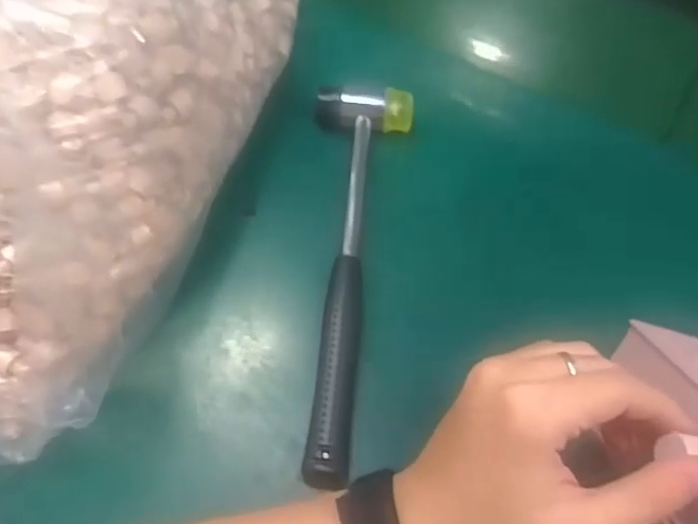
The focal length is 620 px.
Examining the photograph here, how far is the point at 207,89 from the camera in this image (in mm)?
362

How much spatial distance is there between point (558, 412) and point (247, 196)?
26.6cm

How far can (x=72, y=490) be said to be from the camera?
14.18 inches

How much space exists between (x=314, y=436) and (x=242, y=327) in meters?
0.09

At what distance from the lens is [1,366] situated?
0.33 metres

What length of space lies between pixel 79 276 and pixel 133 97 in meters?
0.10

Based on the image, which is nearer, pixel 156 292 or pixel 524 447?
pixel 524 447

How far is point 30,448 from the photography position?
0.33 metres

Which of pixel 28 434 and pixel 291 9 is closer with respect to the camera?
pixel 28 434

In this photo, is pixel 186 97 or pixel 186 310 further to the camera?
pixel 186 310

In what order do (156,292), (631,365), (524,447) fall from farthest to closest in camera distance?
(156,292) → (631,365) → (524,447)

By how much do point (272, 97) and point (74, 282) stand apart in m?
0.19

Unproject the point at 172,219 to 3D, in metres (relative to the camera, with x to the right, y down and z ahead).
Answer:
(-0.103, -0.025, 0.363)

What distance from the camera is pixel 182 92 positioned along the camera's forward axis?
343mm

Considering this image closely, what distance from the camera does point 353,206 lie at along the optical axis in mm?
408

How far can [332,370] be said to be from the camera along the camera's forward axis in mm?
354

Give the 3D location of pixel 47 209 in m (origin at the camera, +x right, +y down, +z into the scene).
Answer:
(-0.152, -0.026, 0.314)

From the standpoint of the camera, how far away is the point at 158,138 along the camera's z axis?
0.34 meters

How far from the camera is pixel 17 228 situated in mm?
311

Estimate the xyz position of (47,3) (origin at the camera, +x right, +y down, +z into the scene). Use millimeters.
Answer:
(-154, -132, 317)

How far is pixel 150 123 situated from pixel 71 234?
7.1 cm

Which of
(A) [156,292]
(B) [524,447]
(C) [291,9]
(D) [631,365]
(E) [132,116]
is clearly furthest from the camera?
(C) [291,9]

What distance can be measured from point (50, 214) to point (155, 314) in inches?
3.39
